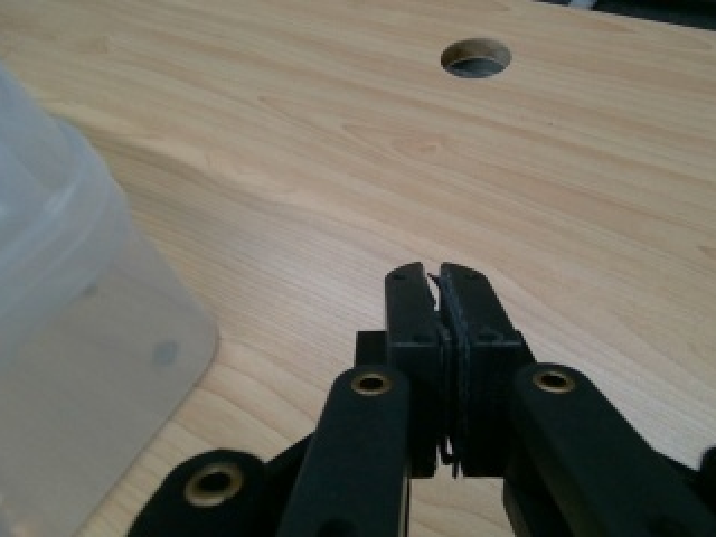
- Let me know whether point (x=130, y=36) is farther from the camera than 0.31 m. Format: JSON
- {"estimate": true}
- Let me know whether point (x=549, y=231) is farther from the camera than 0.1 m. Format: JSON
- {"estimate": true}
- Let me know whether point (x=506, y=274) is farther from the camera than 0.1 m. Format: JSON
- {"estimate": true}
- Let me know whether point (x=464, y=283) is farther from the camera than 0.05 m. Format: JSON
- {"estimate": true}
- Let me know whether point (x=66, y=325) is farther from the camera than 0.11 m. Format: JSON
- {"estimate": true}
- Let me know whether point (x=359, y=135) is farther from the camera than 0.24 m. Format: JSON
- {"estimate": true}
